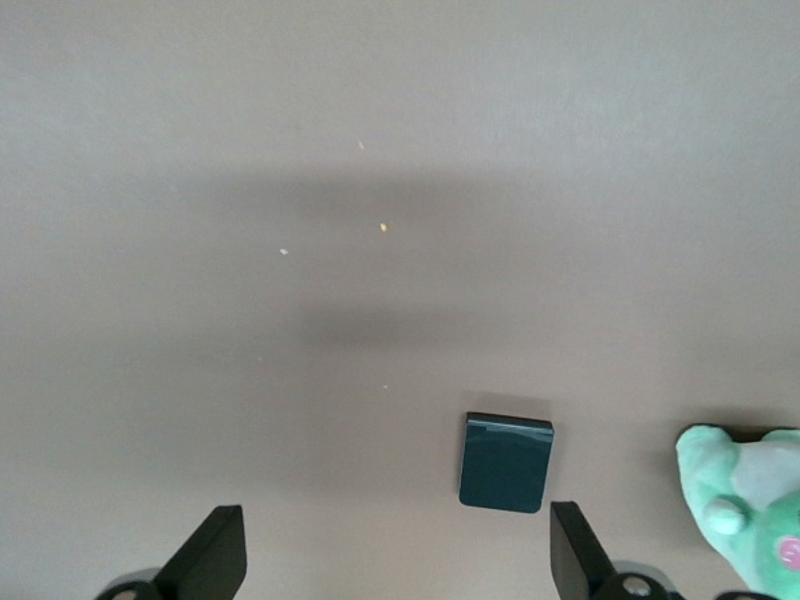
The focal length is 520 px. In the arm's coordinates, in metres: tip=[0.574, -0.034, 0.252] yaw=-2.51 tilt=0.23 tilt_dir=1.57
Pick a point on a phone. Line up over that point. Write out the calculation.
Phone: at (505, 461)
Where the gripper would land: (459, 303)
Offset right in the image ≈ 0.040 m
Offset up in the image ≈ -0.132 m
Image right, in the arm's axes = (cos(yaw), sin(yaw)) = (cos(-2.51), sin(-2.51)) = (-0.807, -0.590)
Image up, in the arm's axes = (-sin(yaw), cos(yaw)) = (0.590, -0.807)
Move = offset right * image right + offset up * image up = 0.040 * (-0.807, -0.590) + (-0.132) * (0.590, -0.807) = (-0.110, 0.083) m
Target = tip + move = (0.574, -0.034) + (-0.110, 0.083) = (0.464, 0.049) m
Length of the move = sqrt((-0.110)^2 + 0.083^2) = 0.138 m
Lined up before moving (within 0.02 m)? 0.138 >= 0.02, so no
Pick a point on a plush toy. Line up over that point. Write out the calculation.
Plush toy: at (785, 517)
Where the gripper would land: (459, 303)
Offset right in the image ≈ 0.195 m
Offset up in the image ≈ -0.088 m
Image right, in the arm's axes = (cos(yaw), sin(yaw)) = (cos(-2.51), sin(-2.51)) = (-0.807, -0.590)
Image up, in the arm's axes = (-sin(yaw), cos(yaw)) = (0.590, -0.807)
Move = offset right * image right + offset up * image up = 0.195 * (-0.807, -0.590) + (-0.088) * (0.590, -0.807) = (-0.209, -0.044) m
Target = tip + move = (0.574, -0.034) + (-0.209, -0.044) = (0.365, -0.078) m
Length of the move = sqrt((-0.209)^2 + (-0.044)^2) = 0.214 m
Lined up before moving (within 0.02 m)? 0.214 >= 0.02, so no
